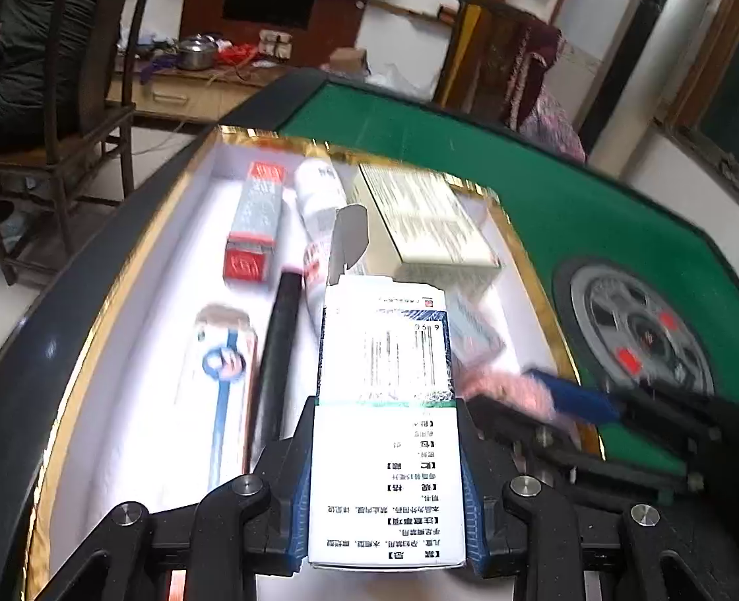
How far is it from point [293, 254] over to point [313, 549]? Measure in cm. 19.9
How far is it from point [598, 448] over to point [104, 175]? Measure in cm. 179.7
How far is it from point [427, 5] over to point [322, 282]? Measure in cm. 212.8
Given 15 cm, is point [322, 282] nearer the camera than that? Reply YES or NO. NO
What's the distance to point [104, 175] from the camera position? Measure in cm. 136.0
what's the gap in depth from point [598, 448] to point [293, 254]
Measure in cm. 8.9
So how far away from us is point [313, 549] in this picture? Measure in cm. 7.3
I want to know how far point [200, 218] is from the camera. Measure in cm. 25.0
